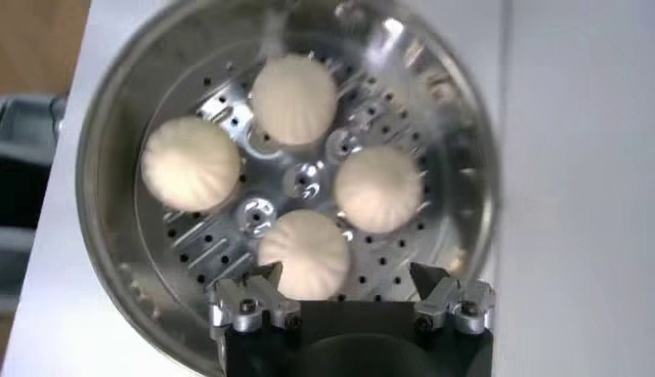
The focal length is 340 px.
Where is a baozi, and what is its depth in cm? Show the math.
Pixel: (302, 254)
Opposite edges: (278, 220), (335, 294)
Apparent size = √((335 - 278)² + (294 - 220)²) = 93 px
Actual size ≈ 7.2 cm
Depth = focal length × actual size / apparent size = 340 × 7.2 / 93 = 26.3 cm
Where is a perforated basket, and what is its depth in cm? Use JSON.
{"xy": [113, 133], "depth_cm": 24.0}
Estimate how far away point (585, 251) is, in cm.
48.7
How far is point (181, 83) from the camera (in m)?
0.30
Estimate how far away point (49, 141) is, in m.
0.94
